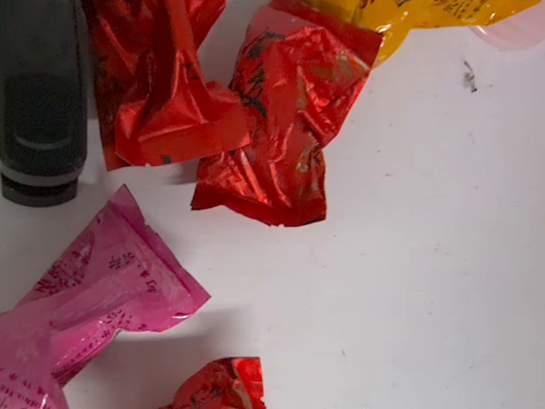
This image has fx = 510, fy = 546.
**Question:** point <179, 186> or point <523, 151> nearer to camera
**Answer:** Point <179, 186> is closer to the camera.

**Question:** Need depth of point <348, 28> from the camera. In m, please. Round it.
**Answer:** Its depth is about 0.21 m.

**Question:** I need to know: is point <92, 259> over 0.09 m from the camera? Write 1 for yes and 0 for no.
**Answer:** 1

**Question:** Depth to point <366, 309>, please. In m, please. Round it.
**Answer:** 0.26 m or so.

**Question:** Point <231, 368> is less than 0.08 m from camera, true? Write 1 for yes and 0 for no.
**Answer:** 0

